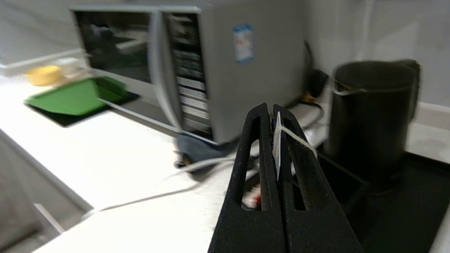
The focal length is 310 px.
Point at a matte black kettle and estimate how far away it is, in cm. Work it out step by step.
Position in the image: (376, 85)
Edges: (330, 117), (407, 128)
Size in the image = sqrt((407 - 330)^2 + (128 - 117)^2) = 78 px
True size ≈ 11.0 cm
Depth = focal length * true size / size in the image = 310 * 11.0 / 78 = 43.7 cm
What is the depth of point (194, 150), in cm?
59.3
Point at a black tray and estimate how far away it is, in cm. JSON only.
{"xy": [395, 219], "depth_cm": 43.6}
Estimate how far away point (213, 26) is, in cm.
51.0
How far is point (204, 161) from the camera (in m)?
0.559
